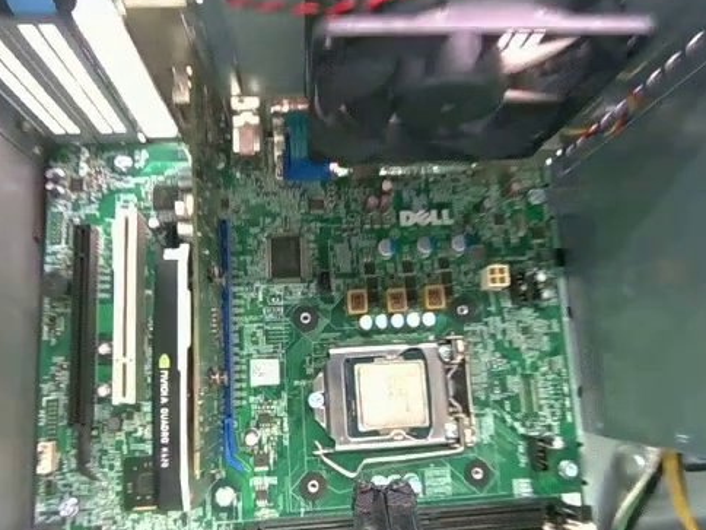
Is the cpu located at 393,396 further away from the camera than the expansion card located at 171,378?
yep

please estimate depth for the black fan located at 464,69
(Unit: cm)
17.5 cm

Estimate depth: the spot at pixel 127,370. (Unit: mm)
244 mm

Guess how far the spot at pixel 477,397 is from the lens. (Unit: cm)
27.2 cm

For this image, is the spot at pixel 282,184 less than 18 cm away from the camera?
nope

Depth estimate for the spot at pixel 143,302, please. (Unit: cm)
25.7 cm

